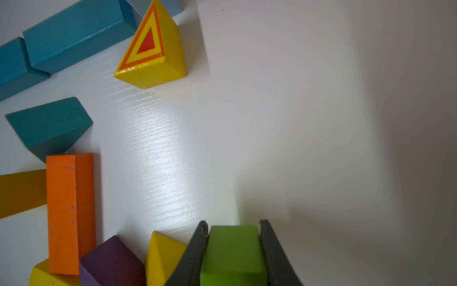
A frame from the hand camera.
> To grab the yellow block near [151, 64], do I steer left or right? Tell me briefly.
Left, I think.
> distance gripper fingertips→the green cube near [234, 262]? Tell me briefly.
Looks like 25 millimeters.
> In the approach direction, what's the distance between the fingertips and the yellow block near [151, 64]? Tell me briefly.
Still 47 millimeters.
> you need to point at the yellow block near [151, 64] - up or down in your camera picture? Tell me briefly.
Should be up.
